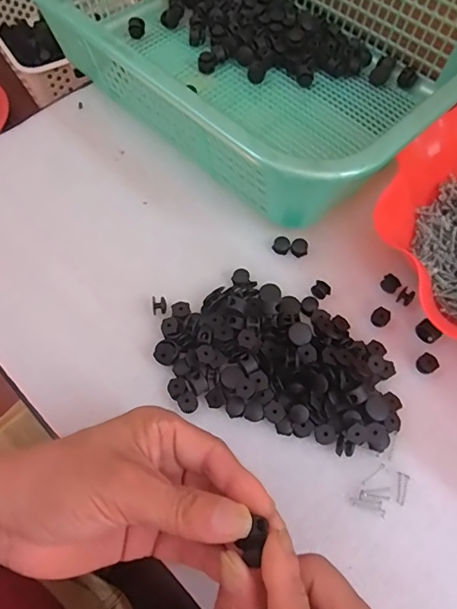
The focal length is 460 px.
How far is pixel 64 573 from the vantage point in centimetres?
23.5

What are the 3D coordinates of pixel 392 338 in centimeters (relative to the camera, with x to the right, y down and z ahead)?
(12.1, 2.6, 34.0)

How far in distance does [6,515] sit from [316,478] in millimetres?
182

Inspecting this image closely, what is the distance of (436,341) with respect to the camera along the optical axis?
0.339 metres

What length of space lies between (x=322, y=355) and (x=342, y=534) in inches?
4.39

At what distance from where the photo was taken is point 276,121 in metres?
0.448

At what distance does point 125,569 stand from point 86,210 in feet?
1.200

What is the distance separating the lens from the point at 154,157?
415 mm

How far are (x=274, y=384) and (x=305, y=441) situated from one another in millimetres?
43

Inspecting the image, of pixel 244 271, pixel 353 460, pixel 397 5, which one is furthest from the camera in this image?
pixel 397 5

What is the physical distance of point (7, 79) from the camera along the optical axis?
80.4cm

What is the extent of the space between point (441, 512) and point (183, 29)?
1.643 ft

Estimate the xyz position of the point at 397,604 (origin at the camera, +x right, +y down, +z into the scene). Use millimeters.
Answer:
(98, 174, 264)

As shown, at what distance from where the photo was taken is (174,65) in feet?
1.539

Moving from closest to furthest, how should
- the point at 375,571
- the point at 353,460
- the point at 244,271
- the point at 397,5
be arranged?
1. the point at 375,571
2. the point at 353,460
3. the point at 244,271
4. the point at 397,5

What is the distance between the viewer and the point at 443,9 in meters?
0.425

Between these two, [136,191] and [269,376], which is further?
[136,191]

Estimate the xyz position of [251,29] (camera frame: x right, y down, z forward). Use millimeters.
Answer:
(25, -284, 486)

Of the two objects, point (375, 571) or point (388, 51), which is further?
point (388, 51)

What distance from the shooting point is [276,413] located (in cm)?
30.7

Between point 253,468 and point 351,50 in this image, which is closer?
point 253,468

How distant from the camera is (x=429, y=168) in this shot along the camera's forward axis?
1.267ft

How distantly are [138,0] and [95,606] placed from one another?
1.949 ft
